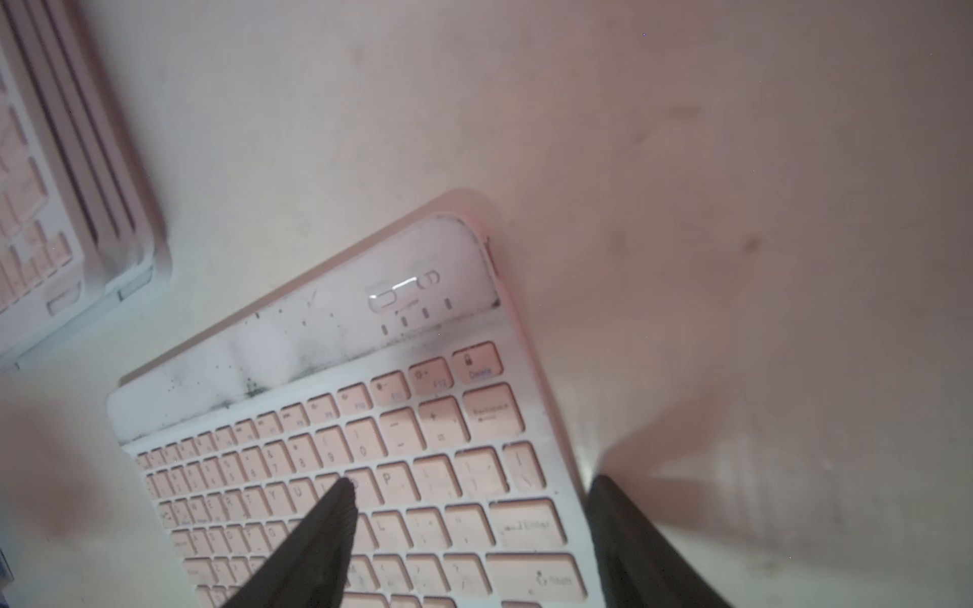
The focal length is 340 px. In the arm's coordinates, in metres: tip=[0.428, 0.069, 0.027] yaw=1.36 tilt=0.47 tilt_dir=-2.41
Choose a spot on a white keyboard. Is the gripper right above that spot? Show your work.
White keyboard: pixel (423, 419)
Where the gripper would land: (489, 467)
Offset right in the image ≈ -0.023 m
Offset up in the image ≈ 0.010 m
Image right, in the arm's axes = (cos(yaw), sin(yaw)) = (cos(1.36), sin(1.36)) = (0.209, 0.978)
Image up, in the arm's axes = (-sin(yaw), cos(yaw)) = (-0.978, 0.209)
Move = offset right × image right + offset up × image up = -0.023 × (0.209, 0.978) + 0.010 × (-0.978, 0.209) = (-0.015, -0.020) m
Target = tip + move = (0.428, 0.069) + (-0.015, -0.020) = (0.413, 0.049) m
Length of the move = √((-0.015)² + (-0.020)²) = 0.025 m
Lined up (within 0.02 m)? 0.025 ≥ 0.02, so no
